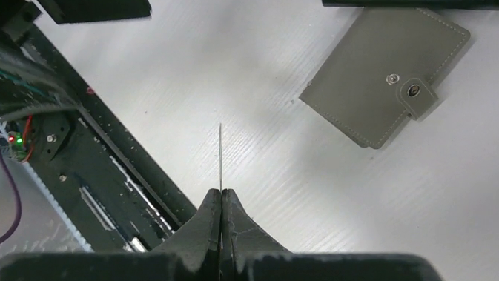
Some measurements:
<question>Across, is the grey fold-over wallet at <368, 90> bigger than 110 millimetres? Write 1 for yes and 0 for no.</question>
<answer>0</answer>
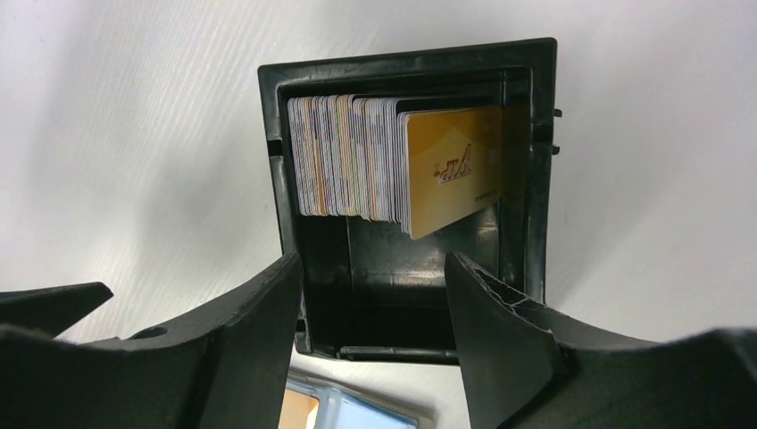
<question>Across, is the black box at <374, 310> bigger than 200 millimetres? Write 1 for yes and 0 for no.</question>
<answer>0</answer>
